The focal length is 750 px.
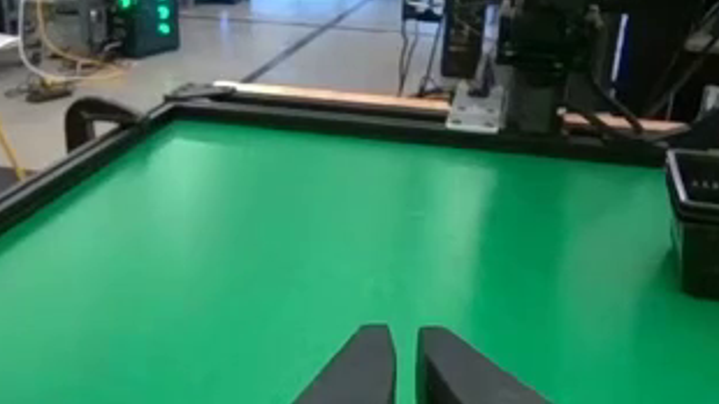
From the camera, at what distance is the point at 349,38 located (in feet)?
17.516

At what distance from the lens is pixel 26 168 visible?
301.5cm

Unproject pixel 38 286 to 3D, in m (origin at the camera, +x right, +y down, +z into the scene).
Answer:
(-0.198, 0.052, 0.454)

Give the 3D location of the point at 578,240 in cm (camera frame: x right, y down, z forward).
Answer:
(15.8, 2.8, 54.7)

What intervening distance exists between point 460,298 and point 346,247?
0.320ft

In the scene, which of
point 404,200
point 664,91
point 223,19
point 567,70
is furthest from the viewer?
point 223,19

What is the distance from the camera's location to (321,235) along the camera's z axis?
0.538 m

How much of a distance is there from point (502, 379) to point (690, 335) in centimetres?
39.3

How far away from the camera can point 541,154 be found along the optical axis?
72.3cm

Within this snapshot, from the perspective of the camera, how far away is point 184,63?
4.707m

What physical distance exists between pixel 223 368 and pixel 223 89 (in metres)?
0.503

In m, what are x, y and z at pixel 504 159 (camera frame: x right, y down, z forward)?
(0.134, -0.039, 0.705)

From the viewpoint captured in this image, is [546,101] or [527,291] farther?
[546,101]

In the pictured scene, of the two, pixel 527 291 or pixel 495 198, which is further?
pixel 495 198

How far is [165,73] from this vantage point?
4468mm

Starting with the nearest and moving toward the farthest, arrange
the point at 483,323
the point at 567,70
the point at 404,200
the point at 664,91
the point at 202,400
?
the point at 202,400 → the point at 483,323 → the point at 404,200 → the point at 567,70 → the point at 664,91

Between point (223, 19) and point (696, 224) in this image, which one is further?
point (223, 19)

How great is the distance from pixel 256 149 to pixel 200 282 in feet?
0.850

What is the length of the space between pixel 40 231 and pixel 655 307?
41.7 cm

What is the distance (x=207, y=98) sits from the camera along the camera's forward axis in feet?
2.672

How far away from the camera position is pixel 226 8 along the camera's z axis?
232.85 inches

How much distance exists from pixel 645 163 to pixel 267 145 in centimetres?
35.5

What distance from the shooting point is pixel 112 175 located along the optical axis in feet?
2.066
